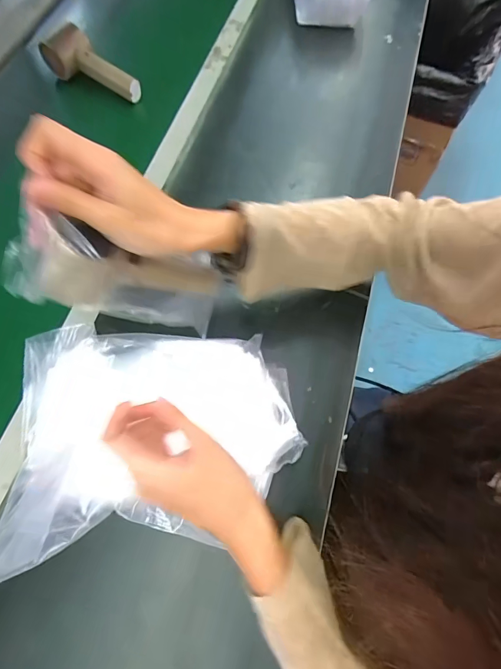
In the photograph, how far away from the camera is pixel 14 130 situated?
1215 mm

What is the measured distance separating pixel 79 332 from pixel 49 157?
0.638 feet

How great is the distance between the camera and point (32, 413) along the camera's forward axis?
1.222 ft

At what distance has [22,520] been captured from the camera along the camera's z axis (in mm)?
282

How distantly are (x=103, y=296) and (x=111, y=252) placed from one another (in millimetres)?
43

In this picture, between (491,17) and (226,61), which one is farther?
(491,17)

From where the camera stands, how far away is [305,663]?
0.254m

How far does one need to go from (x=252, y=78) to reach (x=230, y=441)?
1.866 ft

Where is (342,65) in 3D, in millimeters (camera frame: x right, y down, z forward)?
(163, -475, 652)

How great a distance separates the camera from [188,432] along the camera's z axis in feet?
0.900

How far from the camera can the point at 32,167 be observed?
0.245 metres

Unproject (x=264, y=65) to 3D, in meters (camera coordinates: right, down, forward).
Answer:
(0.023, -0.440, 0.604)

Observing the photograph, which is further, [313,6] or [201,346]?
[313,6]

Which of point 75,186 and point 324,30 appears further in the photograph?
point 324,30

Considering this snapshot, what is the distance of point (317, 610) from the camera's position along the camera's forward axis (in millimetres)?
261

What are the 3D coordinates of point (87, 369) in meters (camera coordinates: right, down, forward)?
(-0.174, 0.037, 0.392)

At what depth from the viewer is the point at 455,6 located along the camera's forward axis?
102.6 centimetres

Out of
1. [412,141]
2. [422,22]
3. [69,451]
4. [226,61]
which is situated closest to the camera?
[69,451]

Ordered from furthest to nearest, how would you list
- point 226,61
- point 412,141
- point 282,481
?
point 412,141 → point 226,61 → point 282,481

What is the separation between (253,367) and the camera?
425 millimetres

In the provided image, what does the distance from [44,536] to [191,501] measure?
0.116m

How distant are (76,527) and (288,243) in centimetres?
28.6

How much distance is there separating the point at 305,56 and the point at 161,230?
0.560 meters
